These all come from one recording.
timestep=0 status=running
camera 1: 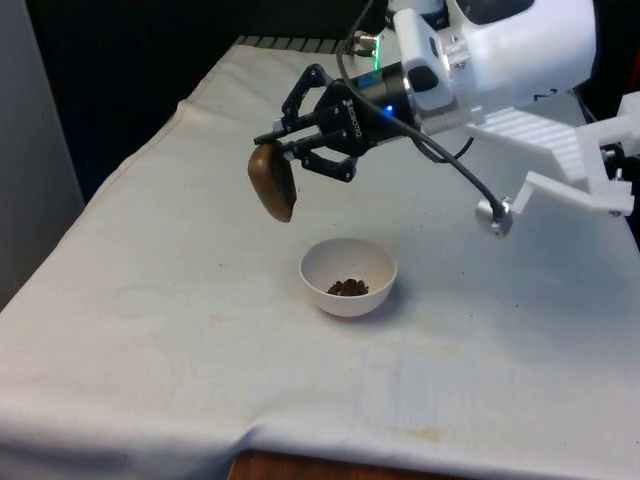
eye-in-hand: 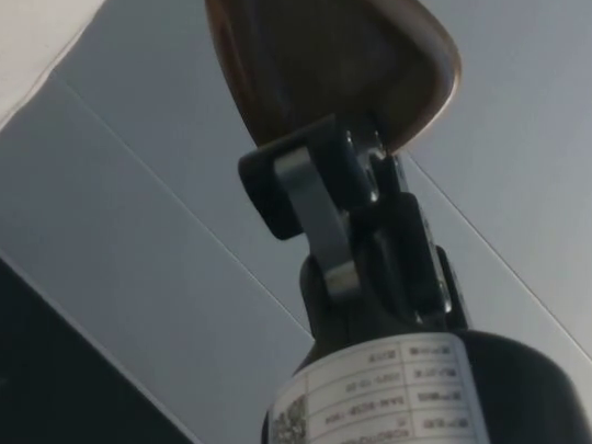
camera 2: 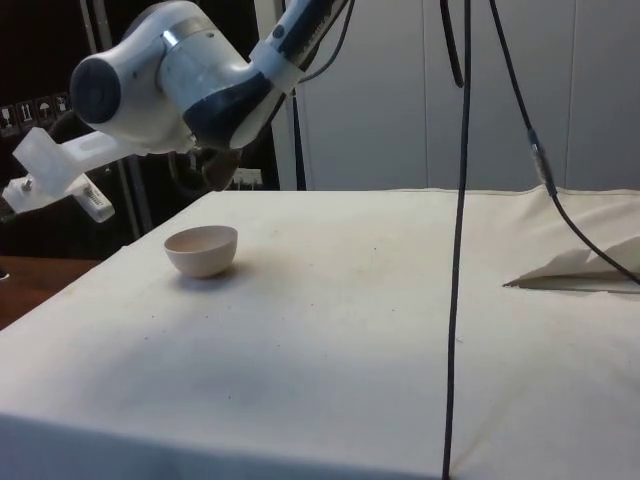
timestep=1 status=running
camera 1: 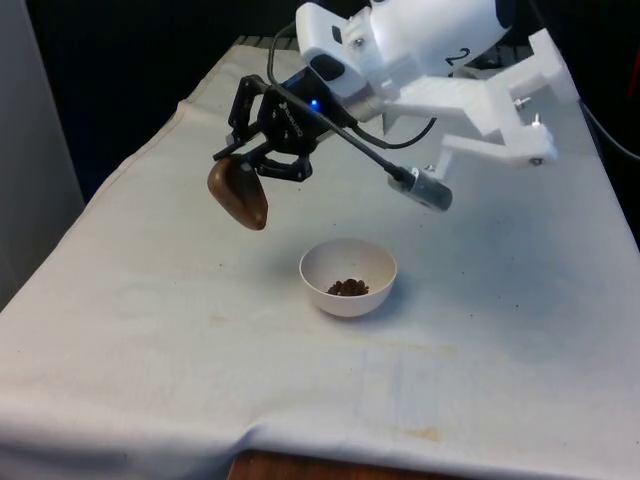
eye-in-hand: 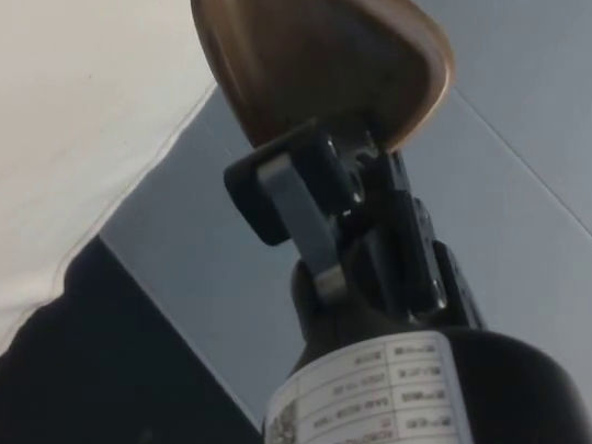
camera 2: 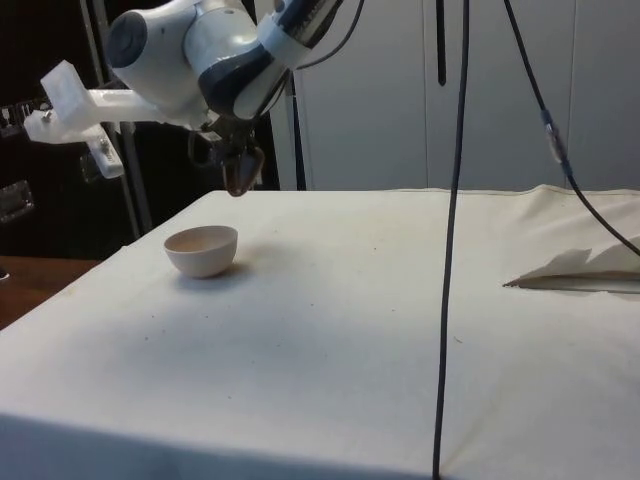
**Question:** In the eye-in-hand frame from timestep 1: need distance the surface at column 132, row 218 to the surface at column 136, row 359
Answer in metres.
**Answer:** About 0.31 m

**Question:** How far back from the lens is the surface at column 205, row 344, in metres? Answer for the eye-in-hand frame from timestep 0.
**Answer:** About 1.47 m

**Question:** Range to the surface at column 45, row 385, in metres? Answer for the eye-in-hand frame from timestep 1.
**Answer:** About 1.36 m

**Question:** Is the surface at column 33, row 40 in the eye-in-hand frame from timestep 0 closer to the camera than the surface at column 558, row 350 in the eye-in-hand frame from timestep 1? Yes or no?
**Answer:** Yes

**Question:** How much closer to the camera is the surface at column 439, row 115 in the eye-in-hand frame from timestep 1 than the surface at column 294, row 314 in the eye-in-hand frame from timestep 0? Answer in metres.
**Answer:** 0.27 m

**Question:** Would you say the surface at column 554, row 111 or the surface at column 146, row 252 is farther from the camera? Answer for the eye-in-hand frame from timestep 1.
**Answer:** The surface at column 146, row 252

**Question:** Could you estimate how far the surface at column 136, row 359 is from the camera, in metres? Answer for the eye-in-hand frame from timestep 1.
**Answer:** About 1.45 m

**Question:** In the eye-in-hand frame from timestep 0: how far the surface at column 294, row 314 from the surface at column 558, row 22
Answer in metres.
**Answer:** About 0.74 m

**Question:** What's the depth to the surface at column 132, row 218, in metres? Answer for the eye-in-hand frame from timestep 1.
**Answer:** About 1.46 m

